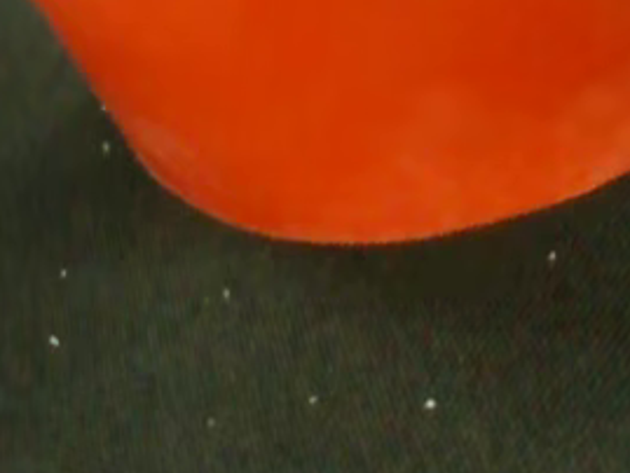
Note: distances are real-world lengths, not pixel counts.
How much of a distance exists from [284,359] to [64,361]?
2.6cm

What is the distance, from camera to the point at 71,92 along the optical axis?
187 millimetres

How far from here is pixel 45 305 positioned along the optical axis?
0.163 m

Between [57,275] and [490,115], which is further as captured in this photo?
[57,275]

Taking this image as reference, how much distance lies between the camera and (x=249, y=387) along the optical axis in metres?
0.146

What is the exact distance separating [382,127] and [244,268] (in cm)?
2.6

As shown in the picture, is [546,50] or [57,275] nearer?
[546,50]

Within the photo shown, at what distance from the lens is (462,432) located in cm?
13.4

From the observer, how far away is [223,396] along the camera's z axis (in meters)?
0.146

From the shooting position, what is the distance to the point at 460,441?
0.134 m

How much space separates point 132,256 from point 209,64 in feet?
0.110

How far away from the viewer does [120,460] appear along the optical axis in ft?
0.478

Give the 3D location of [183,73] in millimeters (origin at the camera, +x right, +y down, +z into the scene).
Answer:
(-13, -16, 141)

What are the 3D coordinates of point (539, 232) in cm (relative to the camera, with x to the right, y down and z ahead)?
(2.2, 0.0, 14.5)

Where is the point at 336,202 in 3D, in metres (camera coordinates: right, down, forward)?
(0.002, -0.004, 0.149)

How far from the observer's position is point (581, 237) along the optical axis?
0.143m

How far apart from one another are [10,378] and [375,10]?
0.200 ft

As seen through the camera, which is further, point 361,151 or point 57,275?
point 57,275

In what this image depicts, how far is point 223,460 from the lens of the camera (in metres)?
0.142

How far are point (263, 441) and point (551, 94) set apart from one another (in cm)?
4.3
